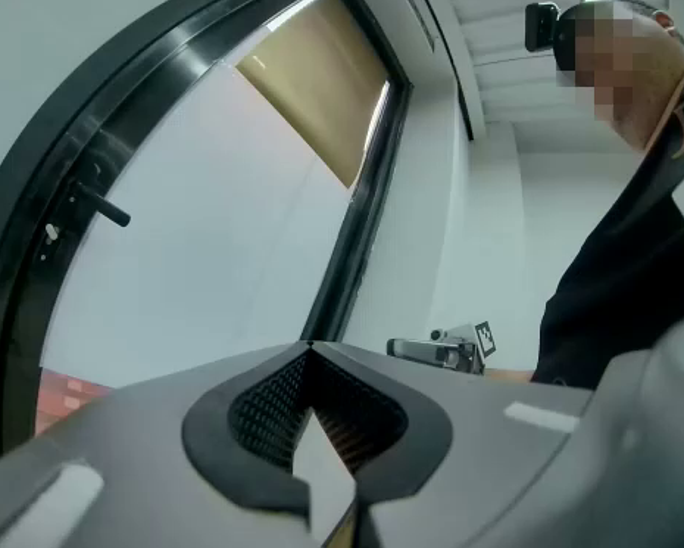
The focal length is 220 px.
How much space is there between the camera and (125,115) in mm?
230

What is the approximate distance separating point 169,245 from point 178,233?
0.106 ft

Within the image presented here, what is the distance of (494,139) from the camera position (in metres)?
1.19

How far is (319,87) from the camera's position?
60.2cm

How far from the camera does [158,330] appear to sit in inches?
15.38

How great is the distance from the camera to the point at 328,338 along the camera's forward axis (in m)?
0.83

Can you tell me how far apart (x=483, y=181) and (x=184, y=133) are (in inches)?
59.13

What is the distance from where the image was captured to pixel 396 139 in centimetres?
97.5

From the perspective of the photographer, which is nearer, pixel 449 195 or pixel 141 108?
pixel 141 108

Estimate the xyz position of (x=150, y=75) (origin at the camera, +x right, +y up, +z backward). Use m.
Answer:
(-0.372, 0.390, -0.233)

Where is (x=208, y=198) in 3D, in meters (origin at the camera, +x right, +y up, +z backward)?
(-0.305, 0.170, -0.430)

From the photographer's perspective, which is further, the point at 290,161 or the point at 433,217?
the point at 433,217

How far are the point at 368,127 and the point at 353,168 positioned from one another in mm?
234

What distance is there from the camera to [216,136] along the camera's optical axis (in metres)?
0.41

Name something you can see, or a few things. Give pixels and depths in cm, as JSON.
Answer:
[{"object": "handle", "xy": [108, 209], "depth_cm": 23.9}]

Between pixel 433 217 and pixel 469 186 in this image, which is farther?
pixel 469 186

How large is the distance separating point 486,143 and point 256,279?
5.260 feet

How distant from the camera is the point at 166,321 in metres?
0.41
